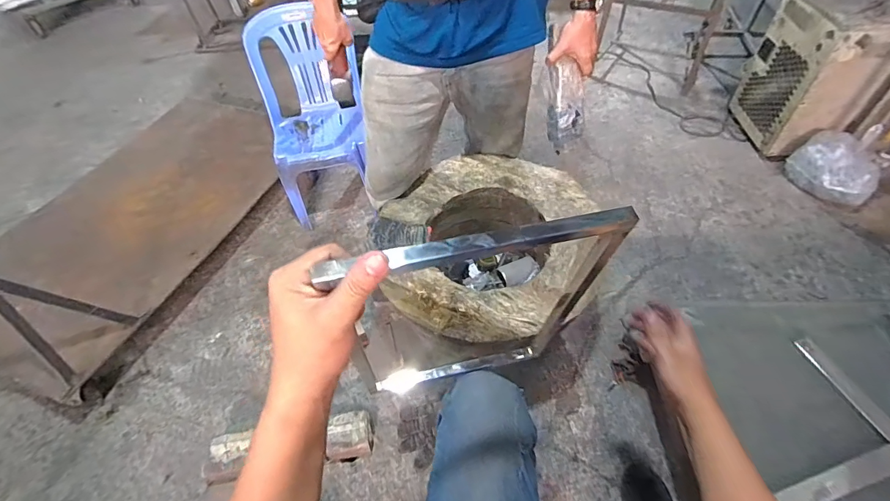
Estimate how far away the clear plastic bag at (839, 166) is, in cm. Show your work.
Edges: (783, 168), (880, 168)
Real size ≈ 33.2 cm
Apparent size = 880 - 783 = 97 px
Focal length ≈ 420 px
Distance = focal length × real size / apparent size = 420 × 33.2 / 97 = 143.8 cm
